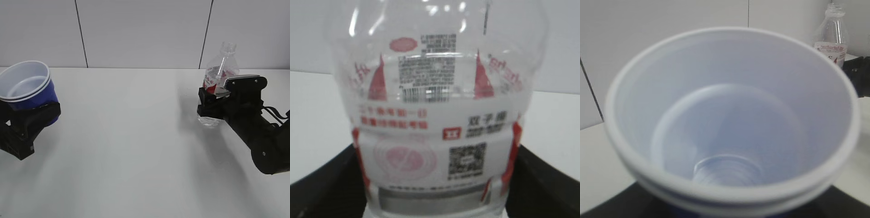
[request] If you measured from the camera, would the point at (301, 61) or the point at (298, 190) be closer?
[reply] the point at (298, 190)
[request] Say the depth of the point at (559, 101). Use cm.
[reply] 32.0 centimeters
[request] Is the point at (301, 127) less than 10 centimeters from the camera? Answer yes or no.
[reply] no
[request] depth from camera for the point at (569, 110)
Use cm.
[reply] 29.9 centimeters
